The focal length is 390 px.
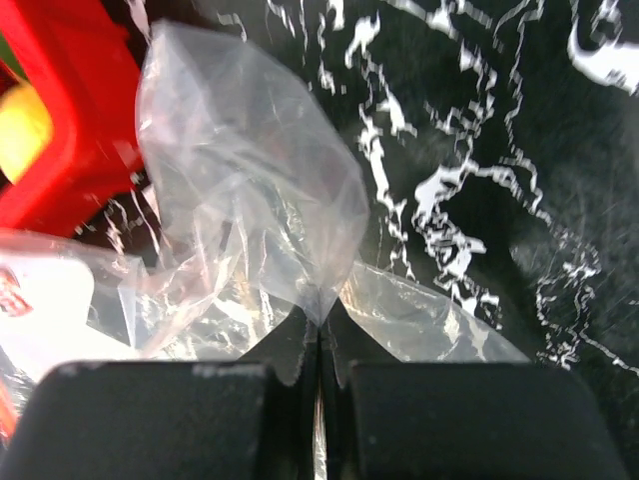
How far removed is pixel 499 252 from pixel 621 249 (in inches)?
1.81

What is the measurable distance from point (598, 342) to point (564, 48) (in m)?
0.12

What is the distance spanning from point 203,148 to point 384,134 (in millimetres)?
88

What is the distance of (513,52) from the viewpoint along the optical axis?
6.22 inches

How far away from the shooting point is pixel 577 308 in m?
0.17

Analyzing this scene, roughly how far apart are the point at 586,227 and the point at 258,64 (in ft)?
0.54

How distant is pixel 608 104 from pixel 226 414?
7.11 inches

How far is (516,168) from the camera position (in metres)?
0.17

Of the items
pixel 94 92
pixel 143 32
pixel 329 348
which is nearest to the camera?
pixel 329 348

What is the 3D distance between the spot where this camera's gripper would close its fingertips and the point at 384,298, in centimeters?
5.3

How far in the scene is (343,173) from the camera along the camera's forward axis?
0.18m

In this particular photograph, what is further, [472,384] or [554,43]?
[554,43]

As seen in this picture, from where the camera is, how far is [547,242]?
6.61 inches

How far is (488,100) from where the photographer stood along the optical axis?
0.542 feet

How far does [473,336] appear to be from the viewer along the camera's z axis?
18.7cm

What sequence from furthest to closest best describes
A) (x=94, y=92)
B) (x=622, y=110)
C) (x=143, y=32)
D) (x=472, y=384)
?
(x=143, y=32) → (x=94, y=92) → (x=622, y=110) → (x=472, y=384)

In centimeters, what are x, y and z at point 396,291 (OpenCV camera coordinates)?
(3.6, 2.3, 19.3)

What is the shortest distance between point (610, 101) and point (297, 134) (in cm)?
12.8

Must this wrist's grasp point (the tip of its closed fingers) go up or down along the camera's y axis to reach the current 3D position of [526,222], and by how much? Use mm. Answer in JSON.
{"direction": "up", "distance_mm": 29}

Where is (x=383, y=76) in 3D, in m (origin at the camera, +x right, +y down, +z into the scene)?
(0.028, -0.077, 0.179)

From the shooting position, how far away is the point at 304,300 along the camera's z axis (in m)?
0.13

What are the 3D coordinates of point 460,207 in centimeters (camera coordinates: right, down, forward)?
(6.3, -1.7, 17.9)

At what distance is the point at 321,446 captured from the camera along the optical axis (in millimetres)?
99

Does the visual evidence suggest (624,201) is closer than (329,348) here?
No

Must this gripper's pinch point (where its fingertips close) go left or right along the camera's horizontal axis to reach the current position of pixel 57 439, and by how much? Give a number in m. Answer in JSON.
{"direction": "left", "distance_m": 0.019}

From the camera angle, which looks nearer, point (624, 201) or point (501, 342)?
point (624, 201)

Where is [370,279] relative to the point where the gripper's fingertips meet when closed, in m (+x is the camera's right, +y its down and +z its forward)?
(0.025, -0.002, 0.046)
